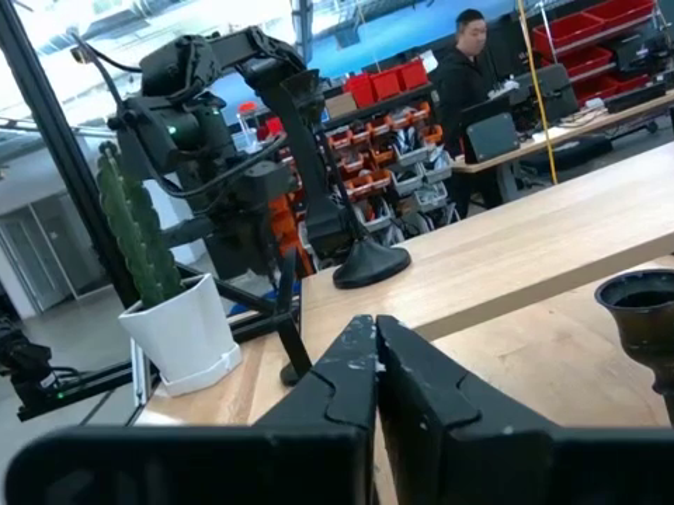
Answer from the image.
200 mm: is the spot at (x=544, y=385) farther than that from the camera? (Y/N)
Y
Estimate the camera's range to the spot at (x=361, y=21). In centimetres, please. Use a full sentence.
Looking through the camera, the spot at (x=361, y=21) is about 466.9 cm away.
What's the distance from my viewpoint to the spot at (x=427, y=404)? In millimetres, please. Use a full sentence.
Relative to the camera, the spot at (x=427, y=404) sits at a depth of 65 mm.
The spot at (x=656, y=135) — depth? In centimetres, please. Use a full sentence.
The estimated depth of the spot at (x=656, y=135) from the camera is 394.5 cm.
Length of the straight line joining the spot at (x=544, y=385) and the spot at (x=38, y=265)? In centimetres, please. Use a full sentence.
A string stretched from the spot at (x=544, y=385) to the spot at (x=38, y=265) would measure 523.1 cm.
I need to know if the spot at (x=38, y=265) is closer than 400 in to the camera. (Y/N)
Y
